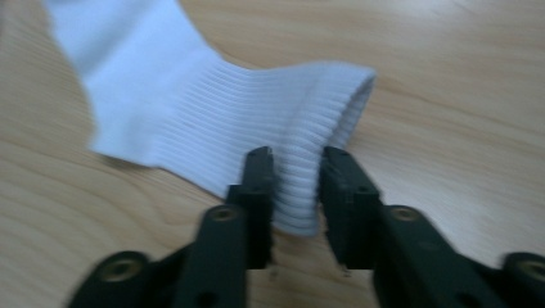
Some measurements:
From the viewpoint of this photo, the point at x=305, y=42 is 6.6 inches away.
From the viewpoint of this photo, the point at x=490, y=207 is 4.8 inches away.
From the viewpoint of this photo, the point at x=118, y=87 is 7.0 inches away.
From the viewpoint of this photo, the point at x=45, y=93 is 7.4 inches away.
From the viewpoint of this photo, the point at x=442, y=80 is 5.8 inches away.
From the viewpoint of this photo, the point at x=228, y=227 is 2.6 inches away.
